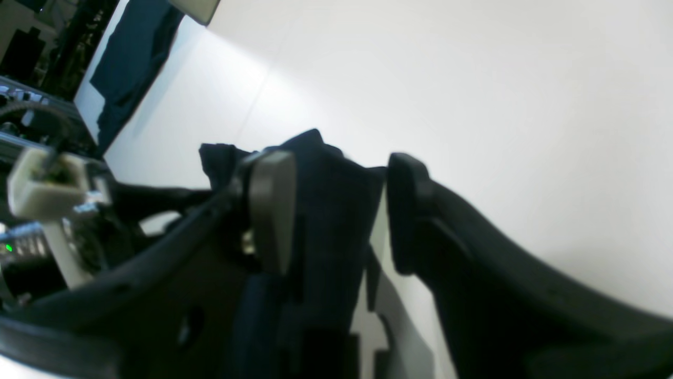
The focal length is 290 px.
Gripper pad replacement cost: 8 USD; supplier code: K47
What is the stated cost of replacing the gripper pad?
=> 8 USD
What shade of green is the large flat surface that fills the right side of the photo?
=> It is white, not green.
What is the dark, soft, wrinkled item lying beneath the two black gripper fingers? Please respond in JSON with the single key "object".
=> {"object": "cloth"}
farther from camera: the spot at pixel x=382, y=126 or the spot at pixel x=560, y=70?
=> The spot at pixel x=382, y=126, I'd say.
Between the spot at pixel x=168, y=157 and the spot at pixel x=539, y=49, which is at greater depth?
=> I'd go with the spot at pixel x=168, y=157.
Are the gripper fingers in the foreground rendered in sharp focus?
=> No, the gripper fingers are noticeably blurred.
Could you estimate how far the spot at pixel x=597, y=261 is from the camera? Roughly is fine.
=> Its depth is about 14 cm.
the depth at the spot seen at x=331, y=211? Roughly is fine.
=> Roughly 21 cm from the viewpoint.
